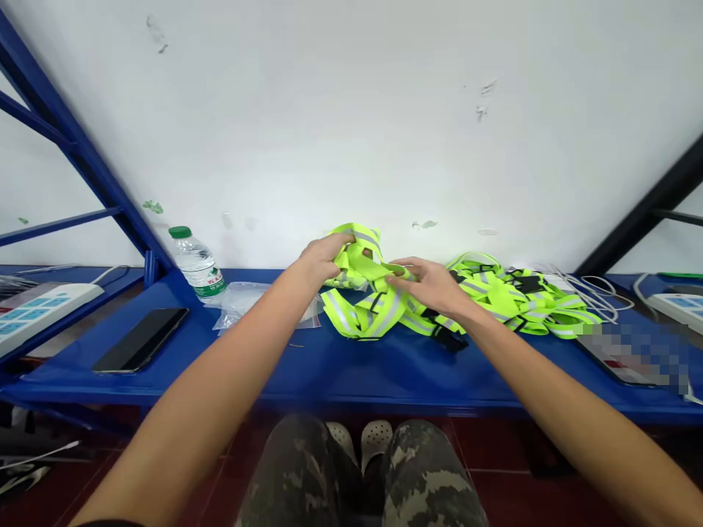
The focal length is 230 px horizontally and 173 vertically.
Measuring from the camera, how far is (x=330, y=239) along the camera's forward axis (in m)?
0.306

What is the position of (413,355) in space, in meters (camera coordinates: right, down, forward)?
(0.124, 0.248, 0.474)

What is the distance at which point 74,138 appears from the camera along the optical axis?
1.271 feet

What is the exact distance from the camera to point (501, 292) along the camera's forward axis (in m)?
0.461

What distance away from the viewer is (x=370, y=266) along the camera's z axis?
1.091 ft

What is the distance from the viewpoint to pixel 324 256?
0.290 meters

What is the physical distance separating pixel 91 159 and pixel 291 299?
56.5 centimetres

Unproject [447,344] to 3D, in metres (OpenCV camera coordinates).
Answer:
(0.165, 0.186, 0.407)

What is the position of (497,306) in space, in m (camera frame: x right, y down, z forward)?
(0.274, 0.107, 0.449)

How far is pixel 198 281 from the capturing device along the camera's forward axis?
0.440 meters

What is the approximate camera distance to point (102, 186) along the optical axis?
451 mm

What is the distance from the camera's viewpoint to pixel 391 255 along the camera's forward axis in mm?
841

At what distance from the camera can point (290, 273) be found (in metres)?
0.267
